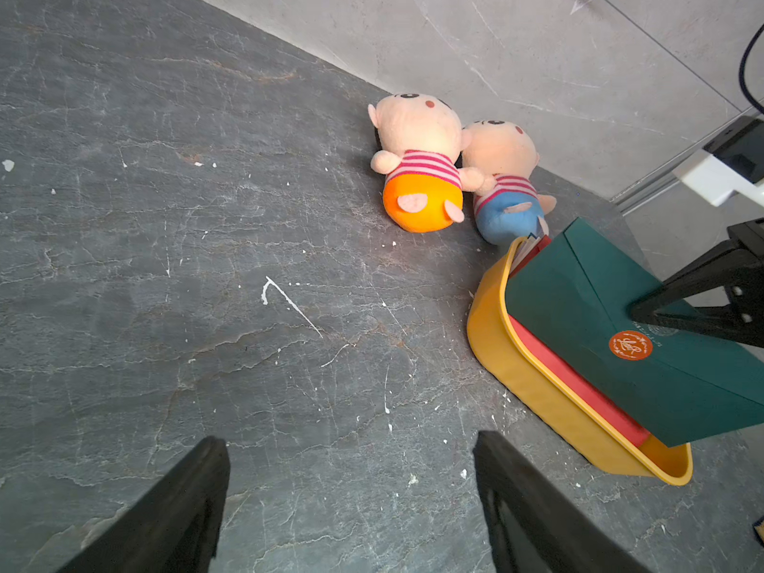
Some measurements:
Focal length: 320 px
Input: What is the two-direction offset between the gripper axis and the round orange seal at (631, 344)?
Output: right by 9.8 inches and down by 3.7 inches
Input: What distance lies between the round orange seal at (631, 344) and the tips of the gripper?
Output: 12.4 inches
